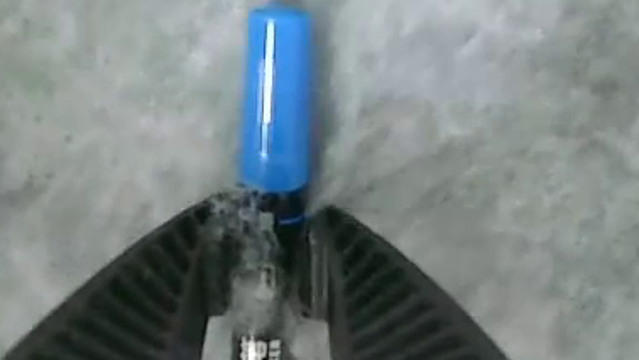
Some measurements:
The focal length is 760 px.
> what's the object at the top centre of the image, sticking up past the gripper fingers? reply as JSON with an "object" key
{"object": "marker with a blue cap"}
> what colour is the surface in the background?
mottled grey
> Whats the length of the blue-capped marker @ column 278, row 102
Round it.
3 centimeters end to end.
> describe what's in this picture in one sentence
A marker with a blue cap sits between two black ribbed gripper fingers, over a mottled grey surface.
